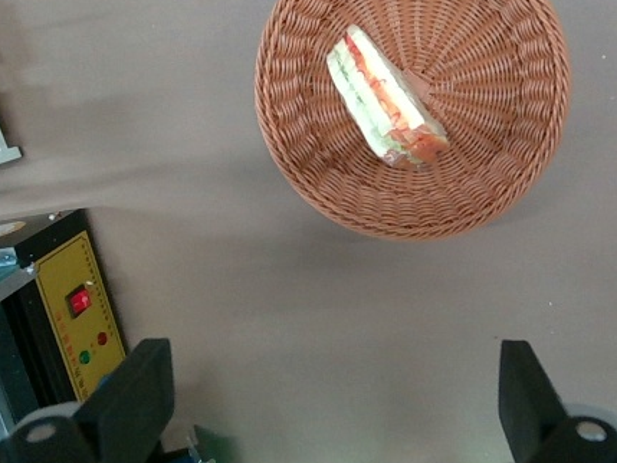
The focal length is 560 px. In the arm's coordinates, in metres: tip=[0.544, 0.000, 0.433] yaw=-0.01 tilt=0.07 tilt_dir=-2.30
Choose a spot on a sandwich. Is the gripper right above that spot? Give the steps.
Sandwich: pixel (384, 99)
Going straight down, the gripper lands at: (381, 155)
Offset right in the picture ≈ 0.003 m
Offset up in the picture ≈ 0.043 m
Picture right, in the arm's axes = (cos(yaw), sin(yaw)) = (cos(-0.01), sin(-0.01)) = (1.000, -0.010)
Picture up, in the arm's axes = (-sin(yaw), cos(yaw)) = (0.010, 1.000)
Move = offset right × picture right + offset up × picture up = 0.003 × (1.000, -0.010) + 0.043 × (0.010, 1.000) = (0.003, 0.043) m
New position = tip + move = (0.544, 0.000) + (0.003, 0.043) = (0.547, 0.043) m
Length of the move = √(0.003² + 0.043²) = 0.043 m
Lined up (within 0.02 m)? 0.043 ≥ 0.02, so no
